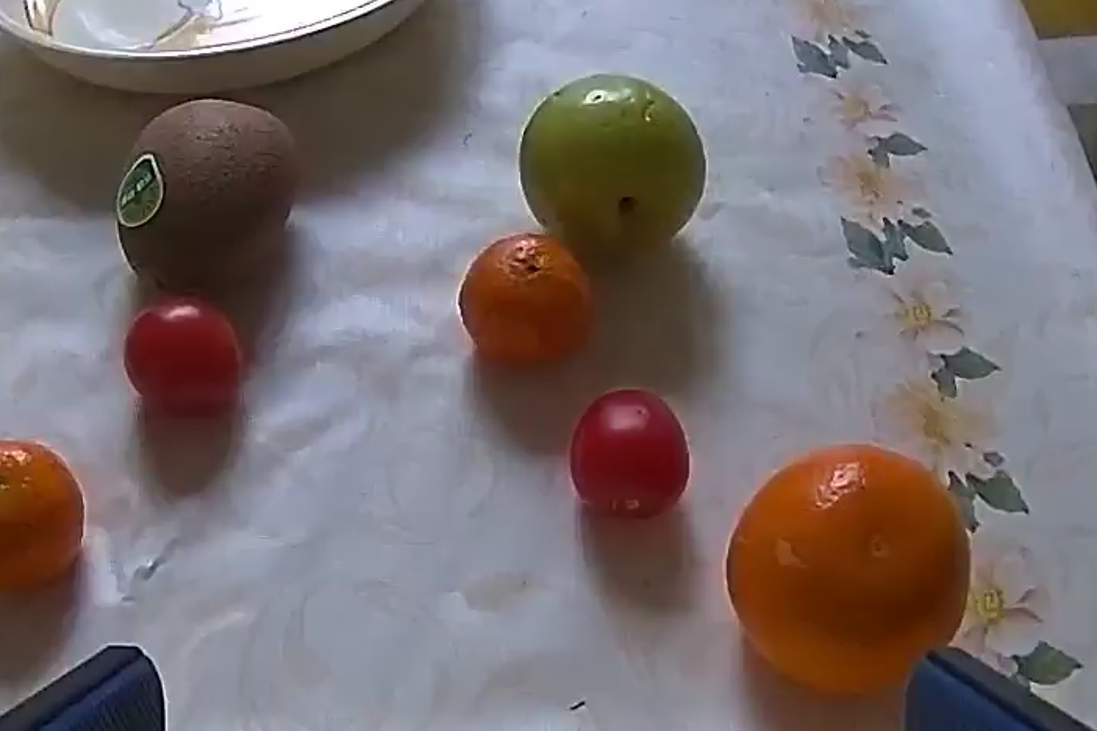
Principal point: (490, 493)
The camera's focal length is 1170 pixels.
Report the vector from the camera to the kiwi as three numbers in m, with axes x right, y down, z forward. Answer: (-0.085, -0.057, 0.305)
